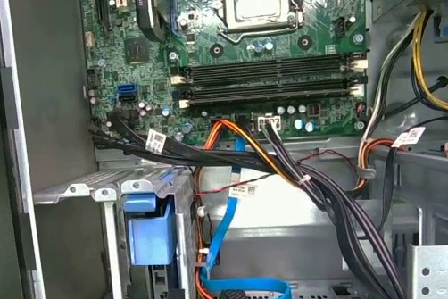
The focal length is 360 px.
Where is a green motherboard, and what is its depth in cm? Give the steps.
Location: (200, 37)
Edge pixels: (86, 47), (366, 47)
Apparent span = 366 - 86 = 280 px
Physical span ≈ 24.6 cm
Distance = focal length × physical span / apparent span = 360 × 24.6 / 280 = 31.6 cm
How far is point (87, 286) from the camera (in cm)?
30.2
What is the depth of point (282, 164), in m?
0.266
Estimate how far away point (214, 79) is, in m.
0.308
